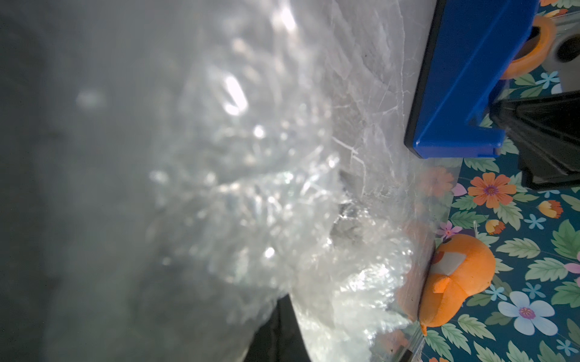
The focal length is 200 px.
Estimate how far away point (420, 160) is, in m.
0.25
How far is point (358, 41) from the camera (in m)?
0.12
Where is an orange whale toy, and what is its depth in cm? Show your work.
Location: (462, 272)
Endpoints: (420, 303), (487, 246)
Apparent size = √((487 − 420)² + (303 − 246)²) = 88 px
Physical size ≈ 18.0 cm
Depth = focal length × physical size / apparent size = 200 × 18.0 / 88 = 40.9 cm
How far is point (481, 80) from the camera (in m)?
0.17
